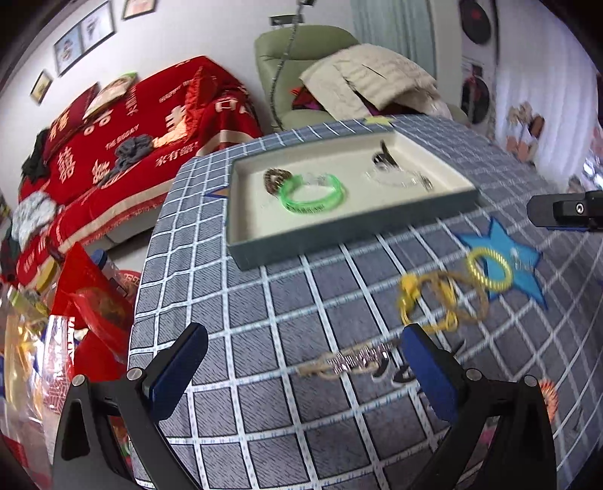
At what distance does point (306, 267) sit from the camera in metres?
0.214

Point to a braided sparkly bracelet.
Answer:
(351,362)

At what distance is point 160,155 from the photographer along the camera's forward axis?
0.917 m

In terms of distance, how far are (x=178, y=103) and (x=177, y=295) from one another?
1.565 metres

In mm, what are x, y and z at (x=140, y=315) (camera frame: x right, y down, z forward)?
(-175, 61, 197)

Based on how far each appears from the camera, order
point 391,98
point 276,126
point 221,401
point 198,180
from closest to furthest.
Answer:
point 221,401
point 198,180
point 391,98
point 276,126

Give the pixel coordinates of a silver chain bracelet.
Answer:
(400, 177)

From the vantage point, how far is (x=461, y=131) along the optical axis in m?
0.440

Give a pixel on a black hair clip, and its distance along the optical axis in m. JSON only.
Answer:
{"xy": [383, 156], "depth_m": 0.312}

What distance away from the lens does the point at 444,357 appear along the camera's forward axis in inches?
2.92

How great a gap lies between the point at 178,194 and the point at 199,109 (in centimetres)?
86.7

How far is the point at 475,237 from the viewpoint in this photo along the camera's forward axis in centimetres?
20.6

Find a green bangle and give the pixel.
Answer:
(313, 194)

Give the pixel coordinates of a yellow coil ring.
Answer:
[490,270]

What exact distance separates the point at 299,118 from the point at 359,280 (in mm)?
802

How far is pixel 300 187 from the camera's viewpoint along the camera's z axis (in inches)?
11.90

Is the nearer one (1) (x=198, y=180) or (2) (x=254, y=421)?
(2) (x=254, y=421)

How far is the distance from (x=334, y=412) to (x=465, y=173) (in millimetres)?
379

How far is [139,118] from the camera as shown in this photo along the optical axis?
3.532 feet

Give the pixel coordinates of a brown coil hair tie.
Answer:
(277,179)

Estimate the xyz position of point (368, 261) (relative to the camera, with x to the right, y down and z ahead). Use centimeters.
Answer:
(5.9, 0.3, 20.8)

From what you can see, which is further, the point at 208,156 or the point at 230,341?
the point at 208,156

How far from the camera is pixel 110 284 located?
404 millimetres
